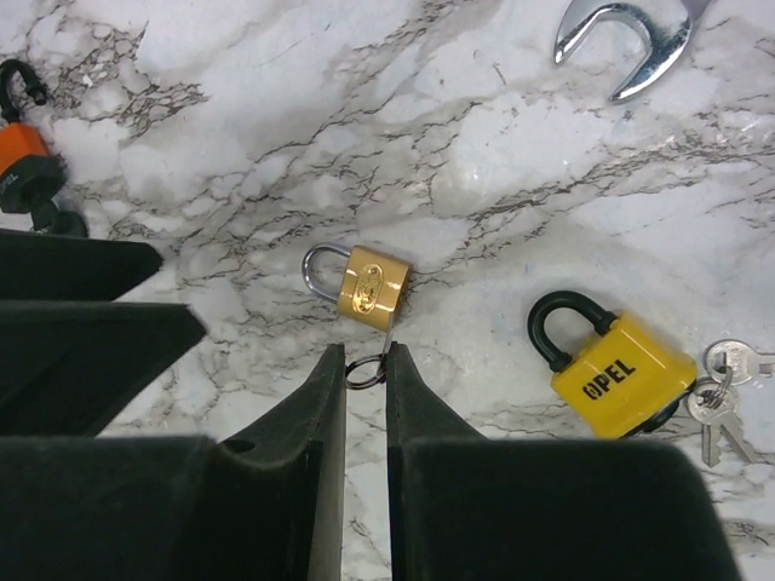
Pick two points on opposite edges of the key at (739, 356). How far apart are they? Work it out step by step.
Actual size ~ 1.8 cm
Edges: (739, 341), (739, 384)
Size in pixels = 384 - 341 = 43 px
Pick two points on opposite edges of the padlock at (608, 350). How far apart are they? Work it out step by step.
Actual size ~ 4.5 cm
Edges: (570, 405), (633, 317)
Size in pixels = sqrt((633 - 570)**2 + (405 - 317)**2) = 108 px
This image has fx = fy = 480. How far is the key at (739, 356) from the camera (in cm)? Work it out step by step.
Depth = focal length * actual size / size in pixels = 480 * 1.8 / 43 = 20.1 cm
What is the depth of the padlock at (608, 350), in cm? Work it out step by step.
Depth = focal length * actual size / size in pixels = 480 * 4.5 / 108 = 20.0 cm
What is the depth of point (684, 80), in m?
0.186
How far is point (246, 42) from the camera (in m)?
0.249
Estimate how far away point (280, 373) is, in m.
0.281
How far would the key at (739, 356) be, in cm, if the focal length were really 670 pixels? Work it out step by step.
Depth = focal length * actual size / size in pixels = 670 * 1.8 / 43 = 28.0 cm
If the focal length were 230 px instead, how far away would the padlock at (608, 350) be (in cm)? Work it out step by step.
Depth = focal length * actual size / size in pixels = 230 * 4.5 / 108 = 9.6 cm
